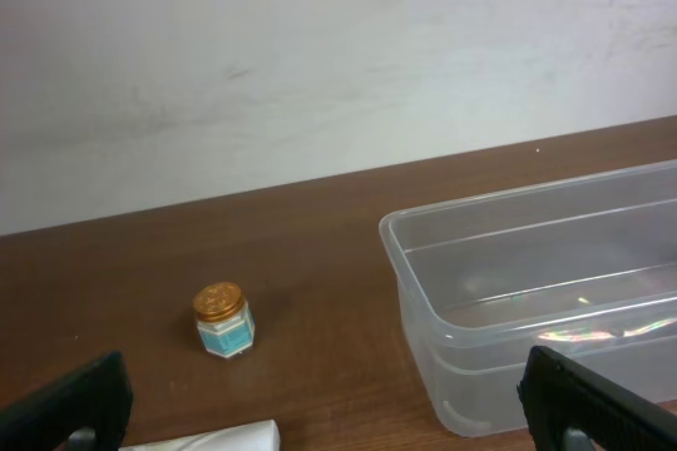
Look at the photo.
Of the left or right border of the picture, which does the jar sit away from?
Right
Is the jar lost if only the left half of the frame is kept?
No
